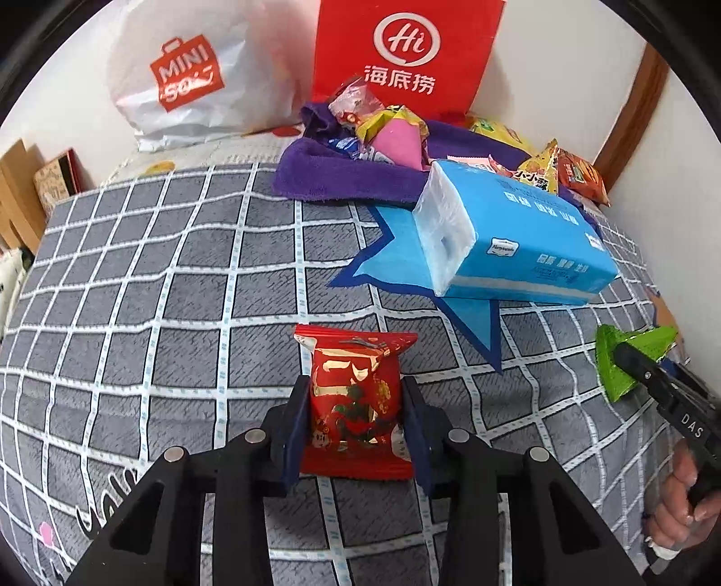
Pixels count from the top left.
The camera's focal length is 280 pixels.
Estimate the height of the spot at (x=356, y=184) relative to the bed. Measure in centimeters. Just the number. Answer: 2.2
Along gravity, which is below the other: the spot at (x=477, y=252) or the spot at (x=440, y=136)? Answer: spot at (x=440, y=136)
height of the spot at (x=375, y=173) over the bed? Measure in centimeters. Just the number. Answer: 3.2
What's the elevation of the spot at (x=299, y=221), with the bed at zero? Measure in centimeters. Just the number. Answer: 0.0
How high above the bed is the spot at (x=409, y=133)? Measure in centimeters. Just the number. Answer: 5.7
